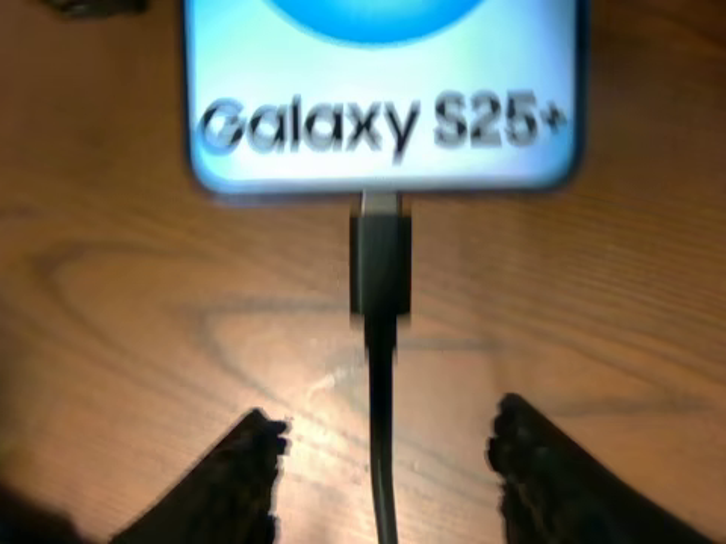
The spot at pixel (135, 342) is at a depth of 31.4 cm.
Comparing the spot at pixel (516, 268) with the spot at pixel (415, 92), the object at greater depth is the spot at pixel (516, 268).
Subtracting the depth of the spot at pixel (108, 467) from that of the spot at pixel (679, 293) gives -6.1 cm.
